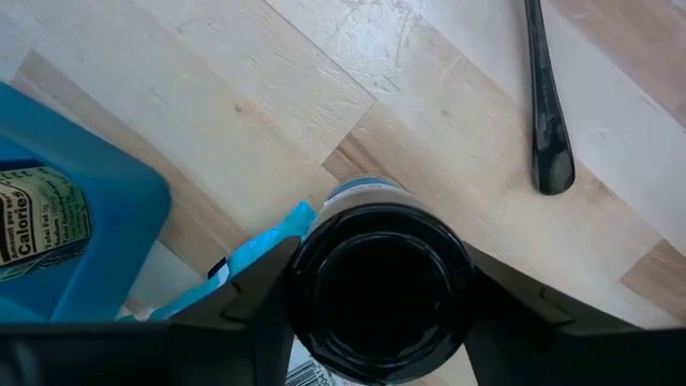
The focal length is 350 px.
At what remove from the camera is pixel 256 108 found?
0.585 ft

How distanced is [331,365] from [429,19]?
0.159 meters

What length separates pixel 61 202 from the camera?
0.444ft

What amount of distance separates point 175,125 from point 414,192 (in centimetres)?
13.0

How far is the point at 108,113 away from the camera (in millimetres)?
182

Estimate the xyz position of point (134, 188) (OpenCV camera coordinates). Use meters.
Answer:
(-0.092, -0.003, 0.152)

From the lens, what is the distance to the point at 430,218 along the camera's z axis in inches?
3.11

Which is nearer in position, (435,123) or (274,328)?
(274,328)

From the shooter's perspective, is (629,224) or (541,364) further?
(629,224)

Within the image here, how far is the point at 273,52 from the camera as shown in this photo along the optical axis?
174 millimetres

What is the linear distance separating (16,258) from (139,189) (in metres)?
0.050

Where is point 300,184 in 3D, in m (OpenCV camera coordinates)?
(-0.022, -0.005, 0.182)

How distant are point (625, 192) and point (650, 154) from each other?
21 mm

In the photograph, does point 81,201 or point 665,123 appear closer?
point 81,201

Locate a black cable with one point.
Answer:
(547, 107)

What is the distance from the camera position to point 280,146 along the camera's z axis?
0.180m

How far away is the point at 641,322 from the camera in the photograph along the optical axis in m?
0.182

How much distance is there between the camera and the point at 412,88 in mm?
173
